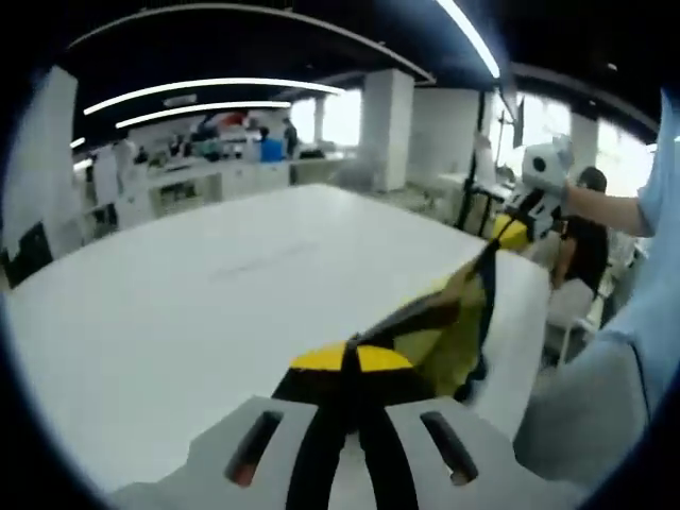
1. Check whether the surface at (309, 389) lies at a greater depth than the surface at (394, 80). Answer yes or no.
No.
2. what is the distance from camera to the surface at (315, 266) minus the distance to the surface at (525, 338)
Report lengths in cm.
19.2
3. Any idea how far the surface at (315, 266) is from the surface at (525, 338)? Report lengths in cm.
47.1
4. From the camera, how far is the surface at (191, 104)? Report lengths in cm.
390.9
5. i need the depth for the surface at (357, 261)
Report lengths in cm.
52.3
6. Depth to the surface at (436, 210), please. Report lengths in cm.
319.2
